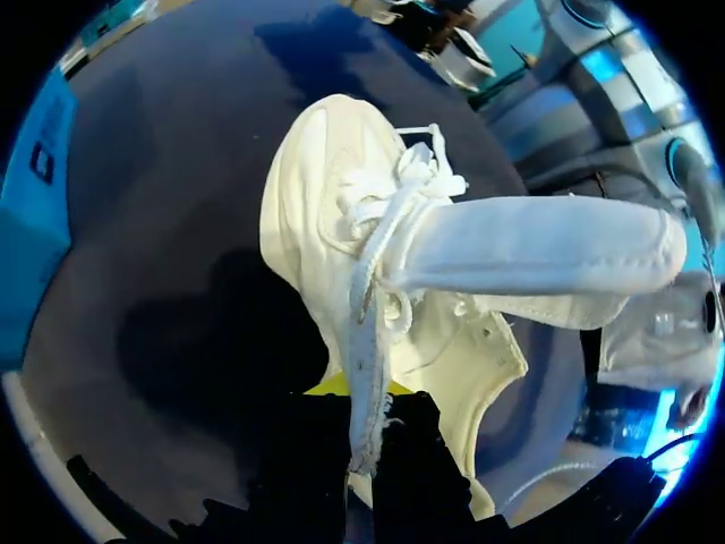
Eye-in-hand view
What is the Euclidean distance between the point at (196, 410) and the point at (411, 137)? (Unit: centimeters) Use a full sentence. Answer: The straight-line distance between the point at (196, 410) and the point at (411, 137) is 38.5 centimeters.
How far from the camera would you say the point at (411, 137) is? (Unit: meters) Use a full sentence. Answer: From the viewpoint of this photo, the point at (411, 137) is 0.268 meters away.
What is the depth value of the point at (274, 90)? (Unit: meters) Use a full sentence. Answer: The range from the camera to the point at (274, 90) is 0.214 meters.
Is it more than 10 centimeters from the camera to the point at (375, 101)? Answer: Yes.
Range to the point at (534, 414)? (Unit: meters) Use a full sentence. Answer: Looking through the camera, the point at (534, 414) is about 0.308 meters away.
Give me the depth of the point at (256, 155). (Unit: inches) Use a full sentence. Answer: The z-distance from the camera to the point at (256, 155) is 7.9 inches.
